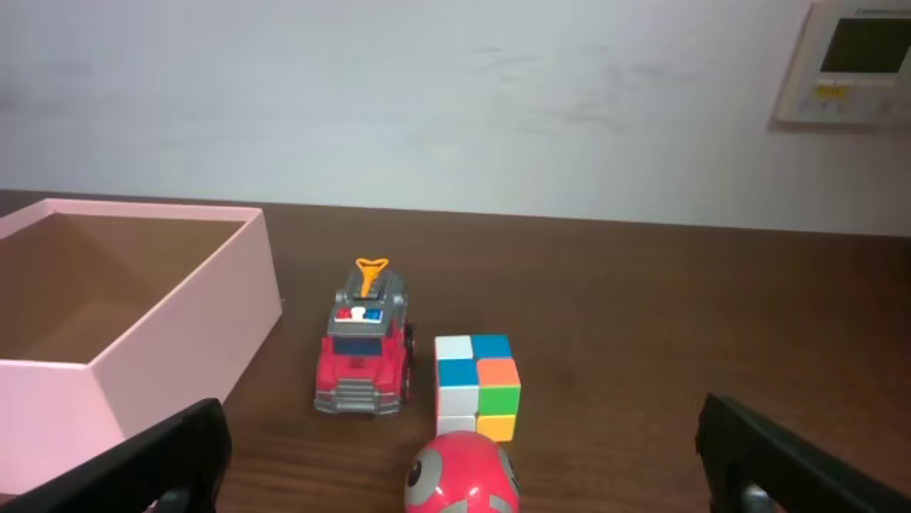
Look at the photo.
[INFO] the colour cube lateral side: right
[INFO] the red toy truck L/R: left
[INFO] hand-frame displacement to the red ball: right 0.5 cm, down 11.6 cm, forward 8.3 cm
